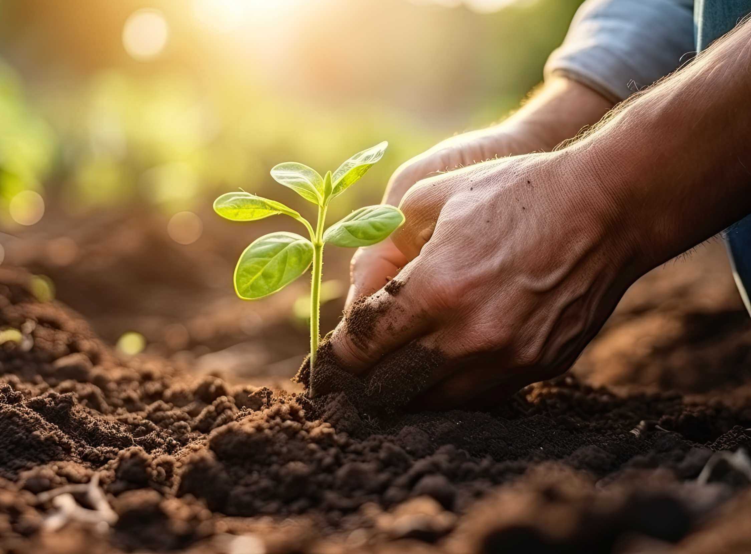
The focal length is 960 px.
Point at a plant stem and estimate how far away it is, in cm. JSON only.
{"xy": [316, 285], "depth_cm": 46.7}
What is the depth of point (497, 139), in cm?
60.9
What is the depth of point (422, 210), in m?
0.498
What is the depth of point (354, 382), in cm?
47.4
